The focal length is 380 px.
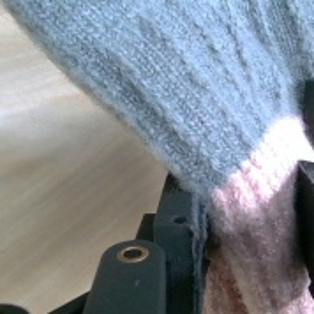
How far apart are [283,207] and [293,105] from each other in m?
0.032

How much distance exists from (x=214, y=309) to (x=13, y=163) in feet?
0.401

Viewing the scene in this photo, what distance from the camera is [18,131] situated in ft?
0.620

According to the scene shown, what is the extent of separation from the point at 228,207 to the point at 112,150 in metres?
0.133

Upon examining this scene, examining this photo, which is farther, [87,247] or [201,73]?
[87,247]

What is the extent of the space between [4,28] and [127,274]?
184 mm

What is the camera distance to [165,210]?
7.9 cm

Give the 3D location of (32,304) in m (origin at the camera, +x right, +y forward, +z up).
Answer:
(-0.049, 0.159, -0.059)

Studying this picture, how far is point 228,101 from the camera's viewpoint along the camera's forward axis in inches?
3.57

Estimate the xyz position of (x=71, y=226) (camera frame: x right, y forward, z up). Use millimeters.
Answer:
(-38, 182, -32)

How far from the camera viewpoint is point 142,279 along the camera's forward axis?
0.062 meters

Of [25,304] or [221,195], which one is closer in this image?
[221,195]

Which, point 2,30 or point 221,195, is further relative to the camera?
point 2,30

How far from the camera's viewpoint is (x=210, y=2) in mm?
97

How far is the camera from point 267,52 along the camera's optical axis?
0.105 m

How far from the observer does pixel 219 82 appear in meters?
0.091

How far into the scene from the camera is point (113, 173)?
8.11 inches

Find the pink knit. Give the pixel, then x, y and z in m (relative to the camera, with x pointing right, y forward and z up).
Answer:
[258,276], at (0.024, 0.087, -0.028)
